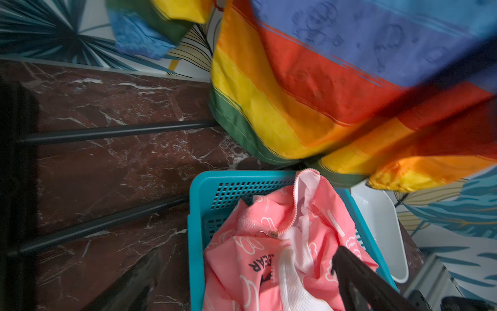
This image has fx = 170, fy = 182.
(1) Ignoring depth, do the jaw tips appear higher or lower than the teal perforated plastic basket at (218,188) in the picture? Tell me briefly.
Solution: In the picture, the jaw tips appear lower than the teal perforated plastic basket at (218,188).
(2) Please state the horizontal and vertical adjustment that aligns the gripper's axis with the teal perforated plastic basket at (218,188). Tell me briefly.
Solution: Move 5.1 cm left and 9.5 cm down.
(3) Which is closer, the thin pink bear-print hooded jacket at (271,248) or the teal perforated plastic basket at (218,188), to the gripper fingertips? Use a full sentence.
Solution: Measured against the thin pink bear-print hooded jacket at (271,248) and the teal perforated plastic basket at (218,188), the gripper tips sit closer to the thin pink bear-print hooded jacket.
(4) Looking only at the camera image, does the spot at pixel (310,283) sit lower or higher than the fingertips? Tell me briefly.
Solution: The spot at pixel (310,283) is lower in the camera image.
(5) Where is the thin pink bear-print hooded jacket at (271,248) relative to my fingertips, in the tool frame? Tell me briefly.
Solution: Shift 3.0 cm right, 11.0 cm down and 8.3 cm forward.
